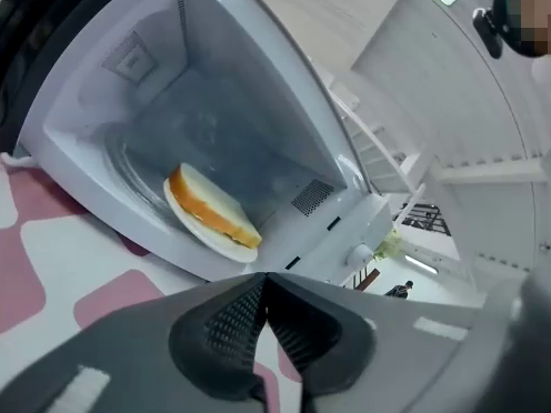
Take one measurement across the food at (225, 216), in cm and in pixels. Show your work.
Physical size ≈ 13.6 cm
Edge pixels: (171, 175), (259, 242)
Size in pixels = √((259 − 171)² + (242 − 175)²) = 111 px
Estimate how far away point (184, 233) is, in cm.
16.1
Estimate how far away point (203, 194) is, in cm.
18.0
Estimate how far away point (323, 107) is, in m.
0.151
